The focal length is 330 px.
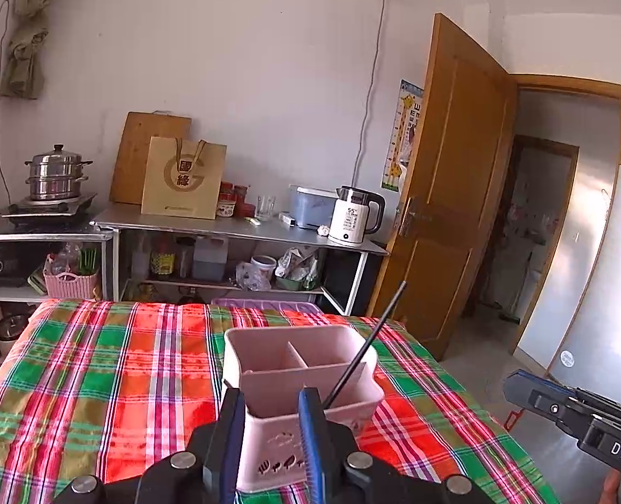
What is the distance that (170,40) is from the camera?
1.242 metres

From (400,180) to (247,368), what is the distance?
1790mm

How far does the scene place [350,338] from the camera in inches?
14.08

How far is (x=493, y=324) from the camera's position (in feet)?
10.382

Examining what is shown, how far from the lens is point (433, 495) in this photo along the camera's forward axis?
5.9cm

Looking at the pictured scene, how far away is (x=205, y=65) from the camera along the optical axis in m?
1.351

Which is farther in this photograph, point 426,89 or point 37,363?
point 426,89

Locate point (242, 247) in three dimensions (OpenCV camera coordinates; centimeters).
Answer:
(-33.9, -2.6, 162.9)

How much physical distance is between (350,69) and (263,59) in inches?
18.33

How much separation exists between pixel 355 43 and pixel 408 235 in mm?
1105

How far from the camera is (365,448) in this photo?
0.351 meters

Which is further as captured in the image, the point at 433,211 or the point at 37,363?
the point at 433,211

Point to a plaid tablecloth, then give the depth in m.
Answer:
(92, 393), 0.313 m

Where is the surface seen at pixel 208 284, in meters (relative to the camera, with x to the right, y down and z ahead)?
(-0.479, 0.145, 1.487)

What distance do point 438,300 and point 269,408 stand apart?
169.9 centimetres

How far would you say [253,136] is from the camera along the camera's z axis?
5.039 feet

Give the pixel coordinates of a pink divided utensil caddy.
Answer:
(305, 366)

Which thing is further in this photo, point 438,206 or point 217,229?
point 438,206

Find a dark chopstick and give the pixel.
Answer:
(364, 348)

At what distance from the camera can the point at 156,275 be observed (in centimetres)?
140.9
